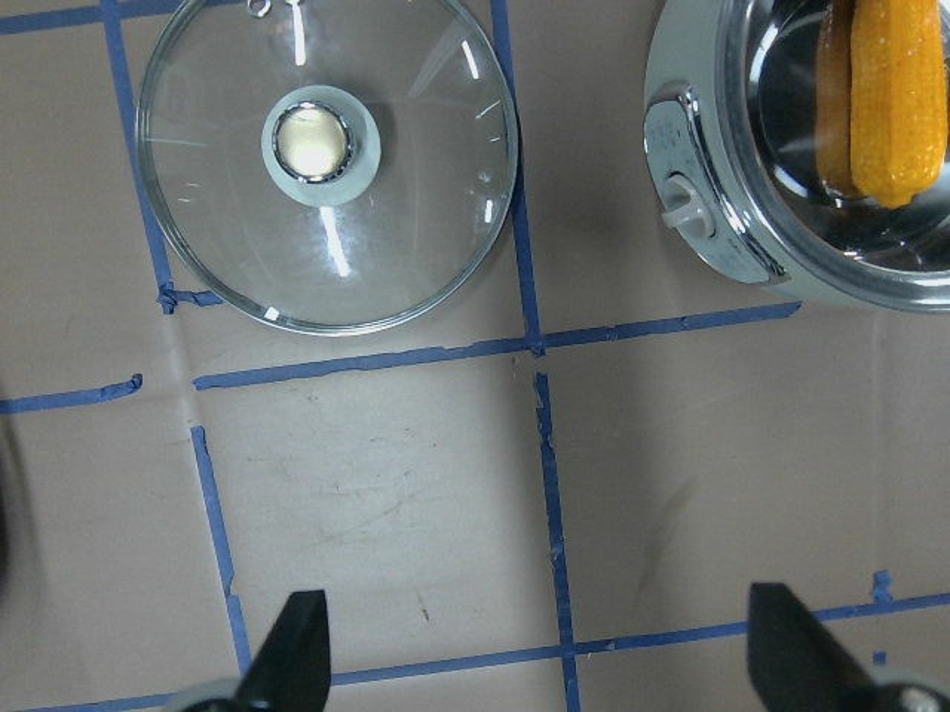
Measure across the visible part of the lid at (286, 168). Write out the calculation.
True size ≈ 23.8 cm
Edge pixels: (140, 168), (517, 168)
Size in pixels = 517 - 140 = 377 px
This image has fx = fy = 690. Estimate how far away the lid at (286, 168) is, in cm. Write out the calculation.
Depth = focal length · true size / size in pixels = 690 · 23.8 / 377 = 43.6 cm
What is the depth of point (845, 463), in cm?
49.3
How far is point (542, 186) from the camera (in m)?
0.45
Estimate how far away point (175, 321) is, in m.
0.46
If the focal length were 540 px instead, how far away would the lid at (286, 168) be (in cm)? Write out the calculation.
Depth = focal length · true size / size in pixels = 540 · 23.8 / 377 = 34.1 cm
